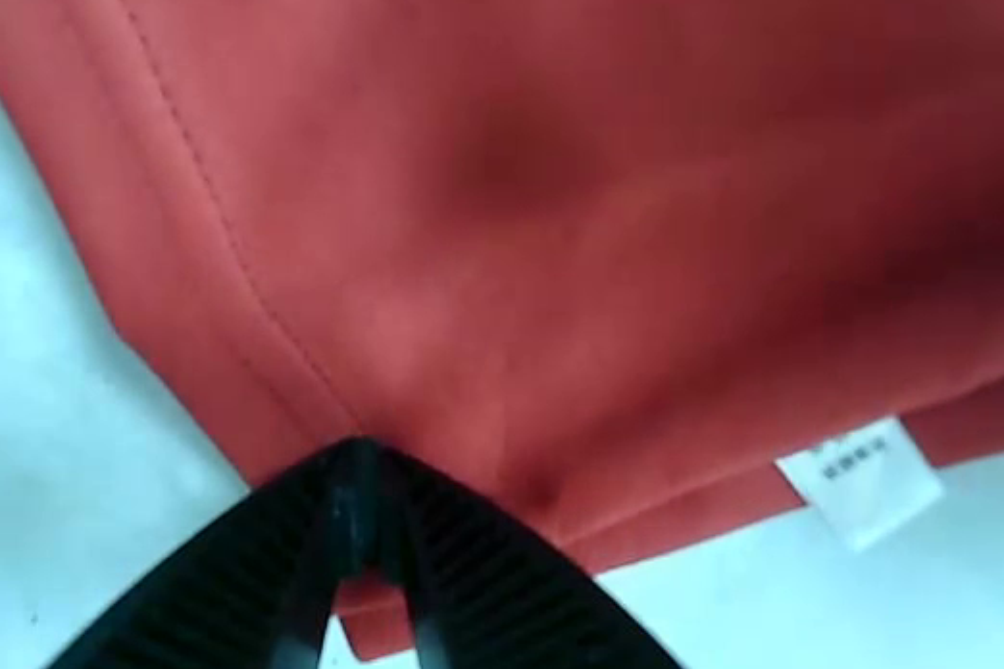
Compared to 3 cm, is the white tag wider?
No.
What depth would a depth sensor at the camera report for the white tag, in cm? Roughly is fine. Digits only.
12
